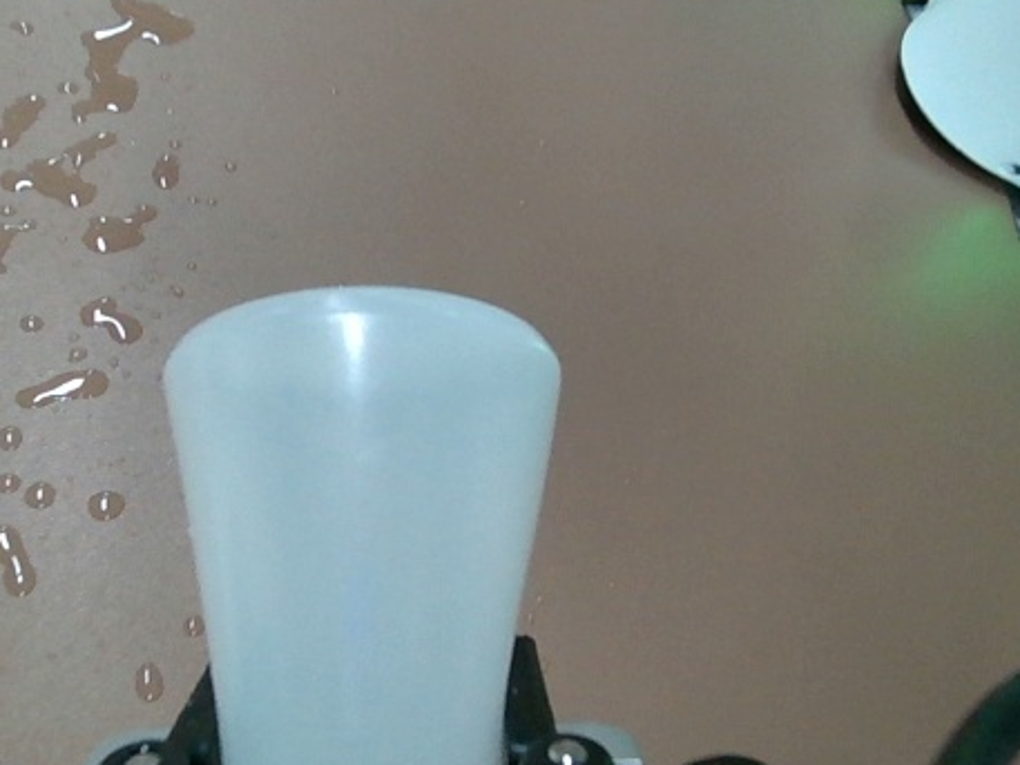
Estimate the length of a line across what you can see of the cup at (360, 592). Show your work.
Real size ≈ 5.0 cm
Opposite edges: (201, 592), (521, 592)
Size in pixels = 521 - 201 = 320 px
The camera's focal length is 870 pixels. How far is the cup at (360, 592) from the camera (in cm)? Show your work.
Depth = focal length · real size / size in pixels = 870 · 5.0 / 320 = 13.6 cm
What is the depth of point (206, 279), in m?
0.37
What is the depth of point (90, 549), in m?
0.32
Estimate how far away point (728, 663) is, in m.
0.35
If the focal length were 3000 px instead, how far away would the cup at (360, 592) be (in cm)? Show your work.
Depth = focal length · real size / size in pixels = 3000 · 5.0 / 320 = 46.9 cm
